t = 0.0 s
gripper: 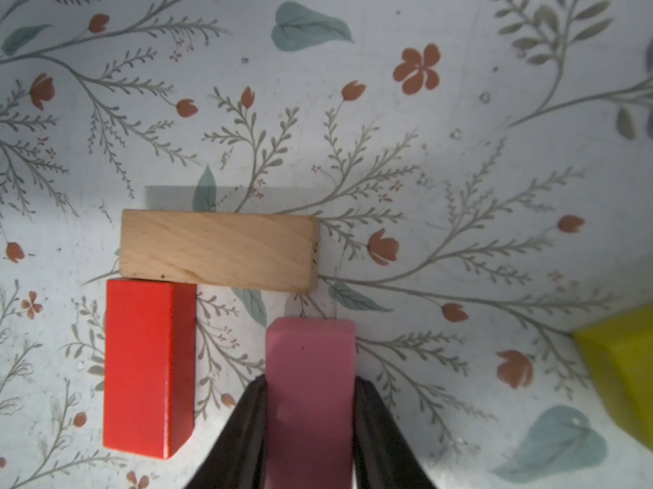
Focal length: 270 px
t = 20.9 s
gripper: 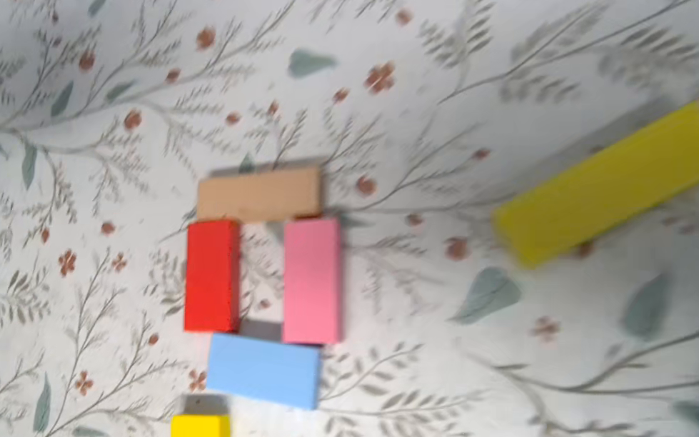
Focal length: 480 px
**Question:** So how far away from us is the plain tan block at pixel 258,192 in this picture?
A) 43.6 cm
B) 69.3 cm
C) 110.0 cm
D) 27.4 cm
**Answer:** D)

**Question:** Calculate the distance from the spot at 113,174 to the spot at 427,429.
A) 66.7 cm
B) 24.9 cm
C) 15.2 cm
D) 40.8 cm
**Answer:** B)

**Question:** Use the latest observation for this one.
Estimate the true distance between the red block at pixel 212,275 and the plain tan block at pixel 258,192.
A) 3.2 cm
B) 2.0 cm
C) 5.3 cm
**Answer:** C)

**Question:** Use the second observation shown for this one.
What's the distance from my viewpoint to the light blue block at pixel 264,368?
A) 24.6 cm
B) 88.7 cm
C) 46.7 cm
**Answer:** A)

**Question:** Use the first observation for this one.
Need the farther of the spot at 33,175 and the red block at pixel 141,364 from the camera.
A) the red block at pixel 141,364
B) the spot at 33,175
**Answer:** B)

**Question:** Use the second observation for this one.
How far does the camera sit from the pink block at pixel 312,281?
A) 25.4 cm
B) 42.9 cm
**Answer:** A)

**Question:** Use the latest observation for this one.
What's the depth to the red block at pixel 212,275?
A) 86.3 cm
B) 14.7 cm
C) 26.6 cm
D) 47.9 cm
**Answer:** C)

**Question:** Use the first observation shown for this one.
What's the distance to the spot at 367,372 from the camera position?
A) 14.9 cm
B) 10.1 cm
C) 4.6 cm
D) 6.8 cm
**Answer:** B)

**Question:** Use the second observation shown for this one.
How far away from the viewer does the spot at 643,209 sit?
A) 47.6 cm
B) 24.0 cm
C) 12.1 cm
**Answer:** B)

